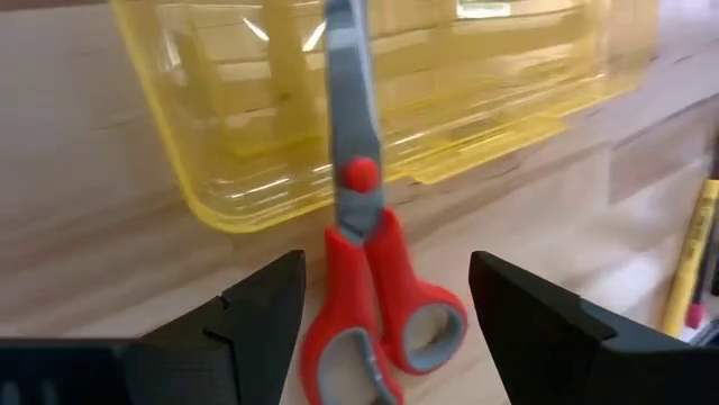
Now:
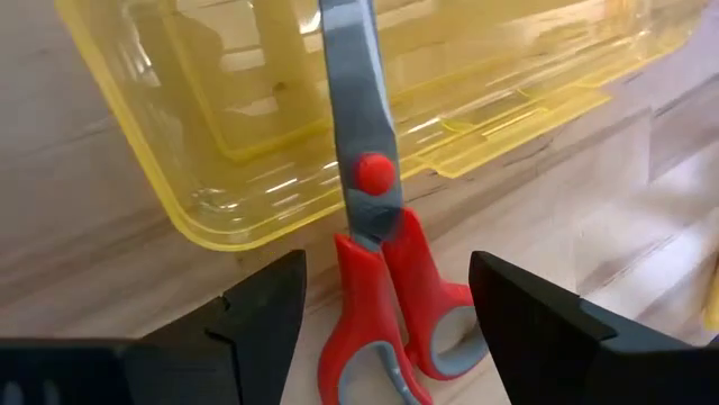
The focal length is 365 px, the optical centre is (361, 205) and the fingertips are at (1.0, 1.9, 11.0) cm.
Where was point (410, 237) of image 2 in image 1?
[390, 235]
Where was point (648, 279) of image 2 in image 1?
[611, 295]
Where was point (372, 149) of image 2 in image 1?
[361, 153]
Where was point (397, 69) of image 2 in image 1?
[389, 89]
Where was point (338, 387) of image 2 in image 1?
[318, 371]
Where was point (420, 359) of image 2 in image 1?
[394, 351]
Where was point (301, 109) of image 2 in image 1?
[300, 118]
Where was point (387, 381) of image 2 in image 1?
[362, 370]
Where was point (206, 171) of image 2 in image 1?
[215, 164]
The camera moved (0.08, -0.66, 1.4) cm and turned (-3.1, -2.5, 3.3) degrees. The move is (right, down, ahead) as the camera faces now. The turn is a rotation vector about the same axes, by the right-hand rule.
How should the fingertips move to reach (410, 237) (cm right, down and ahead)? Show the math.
In image 1: (390, 235)
Lens distortion: small
Corrected for the turn = (390, 235) rotated by (3.1, 2.5, -3.3) degrees = (407, 213)
Disparity in y = 213 - 237 = -24 px
Pixels from centre = 213 - 205 = 8 px
Depth = (focal length * move down - pixels from centre * move ahead) / disparity = (365 * (-0.66) - 8 * 1.4) / (-24) = (-240.9 - 11.2) / (-24) = -252.1 / (-24) = 10.5 cm
Right of the camera = (x - centre x) * depth / focal length = (410 - 361) * 10.5 / 365 = 1.4 cm
Down from the camera = (y - centre y) * depth / focal length = (237 - 205) * 10.5 / 365 = 0.9 cm
Offset = (right, down, depth) - fingertips = (1.4, 0.9, 10.5) - (1.0, 1.9, 11.0) = (0.4, -1.0, -0.5) cm
Between the fingers? maybe
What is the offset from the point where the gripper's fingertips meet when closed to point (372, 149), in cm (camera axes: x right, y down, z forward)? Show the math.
In image 1: (361, 153)
Lens distortion: small, but the shift is too small to rely on once the turn is undone
Depth ≈ 9.1 cm
Right of the camera = (x - centre x) * depth / focal length = (372 - 361) * 9.1 / 365 = 0.3 cm
Down from the camera = (y - centre y) * depth / focal length = (149 - 205) * 9.1 / 365 = -1.4 cm
Offset = (right, down, depth) - fingertips = (0.3, -1.4, 9.1) - (1.0, 1.9, 11.0) = (-0.7, -3.3, -1.9) cm
Between the fingers? no
